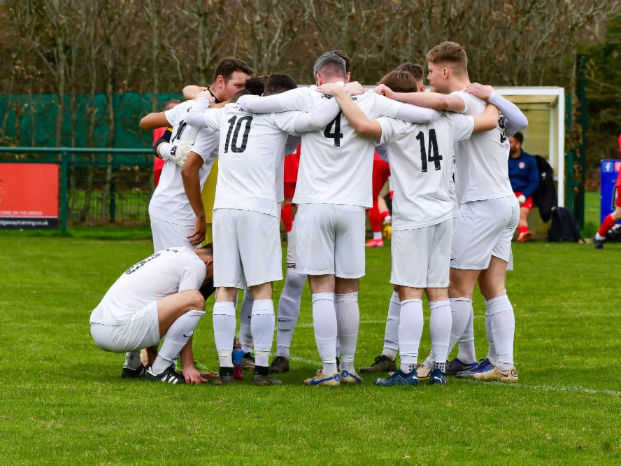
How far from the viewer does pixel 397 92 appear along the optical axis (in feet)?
48.3

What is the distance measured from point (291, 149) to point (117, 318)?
1772 mm

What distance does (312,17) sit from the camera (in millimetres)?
50001

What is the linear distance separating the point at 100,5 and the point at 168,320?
33.8 meters

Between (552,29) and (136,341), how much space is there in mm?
34905

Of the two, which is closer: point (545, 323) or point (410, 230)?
point (410, 230)

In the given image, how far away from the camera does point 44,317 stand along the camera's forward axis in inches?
844

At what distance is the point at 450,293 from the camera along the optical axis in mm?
15197

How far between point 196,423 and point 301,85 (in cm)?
3491

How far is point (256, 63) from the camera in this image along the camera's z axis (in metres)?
47.2

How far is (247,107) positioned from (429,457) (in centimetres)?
436

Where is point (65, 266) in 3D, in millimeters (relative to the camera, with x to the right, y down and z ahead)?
(-3435, 466, 30664)

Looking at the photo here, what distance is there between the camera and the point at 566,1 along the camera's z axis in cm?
4968

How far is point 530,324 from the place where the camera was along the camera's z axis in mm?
20799

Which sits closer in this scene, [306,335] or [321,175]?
[321,175]

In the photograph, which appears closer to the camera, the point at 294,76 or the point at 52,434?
the point at 52,434

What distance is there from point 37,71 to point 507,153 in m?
32.6

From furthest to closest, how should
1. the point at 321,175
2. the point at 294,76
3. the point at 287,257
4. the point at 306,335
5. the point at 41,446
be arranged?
1. the point at 294,76
2. the point at 306,335
3. the point at 287,257
4. the point at 321,175
5. the point at 41,446

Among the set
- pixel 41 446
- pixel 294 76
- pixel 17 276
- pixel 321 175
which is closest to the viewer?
pixel 41 446

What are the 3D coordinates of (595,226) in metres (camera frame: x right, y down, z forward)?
(5.64, -0.13, 43.28)

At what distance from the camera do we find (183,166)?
50.9 feet

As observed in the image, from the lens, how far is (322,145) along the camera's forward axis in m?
14.1

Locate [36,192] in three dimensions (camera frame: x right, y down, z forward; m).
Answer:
(-4.99, -0.74, 39.75)
